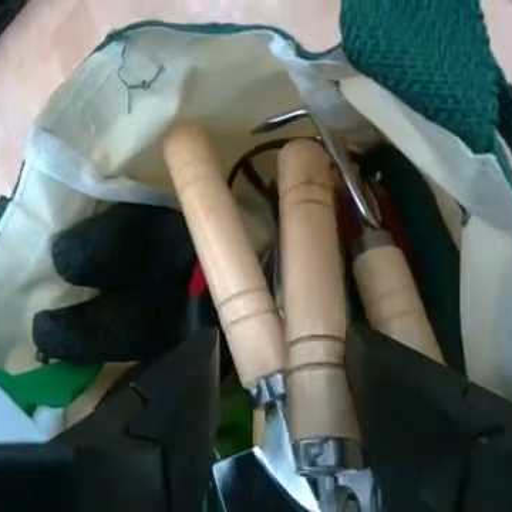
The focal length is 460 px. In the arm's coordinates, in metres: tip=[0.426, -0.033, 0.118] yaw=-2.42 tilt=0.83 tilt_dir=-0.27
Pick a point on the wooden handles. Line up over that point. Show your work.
Wooden handles: pixel (260, 285)
Spot straight below the gripper: (288, 343)
Gap right in the image: about -0.009 m
Gap up in the image: about 0.017 m
Image right, in the arm's axes = (cos(yaw), sin(yaw)) = (cos(-2.42), sin(-2.42)) = (-0.751, -0.661)
Image up, in the arm's axes = (-sin(yaw), cos(yaw)) = (0.661, -0.751)
Move = gap right * image right + gap up * image up = -0.009 * (-0.751, -0.661) + 0.017 * (0.661, -0.751) = (0.018, -0.007) m
Goal = tip + move = (0.426, -0.033) + (0.018, -0.007) = (0.444, -0.040) m
Length of the move = sqrt(0.018^2 + (-0.007)^2) = 0.019 m
Lined up already (within 0.02 m)? 0.019 < 0.02, so yes
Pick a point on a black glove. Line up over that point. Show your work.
Black glove: pixel (118, 285)
Spot straight below the gripper: (288, 343)
Gap right in the image: about -0.065 m
Gap up in the image: about 0.026 m
Image right, in the arm's axes = (cos(yaw), sin(yaw)) = (cos(-2.42), sin(-2.42)) = (-0.751, -0.661)
Image up, in the arm's axes = (-sin(yaw), cos(yaw)) = (0.661, -0.751)
Move = gap right * image right + gap up * image up = -0.065 * (-0.751, -0.661) + 0.026 * (0.661, -0.751) = (0.066, 0.023) m
Goal = tip + move = (0.426, -0.033) + (0.066, 0.023) = (0.492, -0.010) m
Length of the move = sqrt(0.066^2 + 0.023^2) = 0.070 m
Lined up already (within 0.02 m)? 0.070 >= 0.02, so no
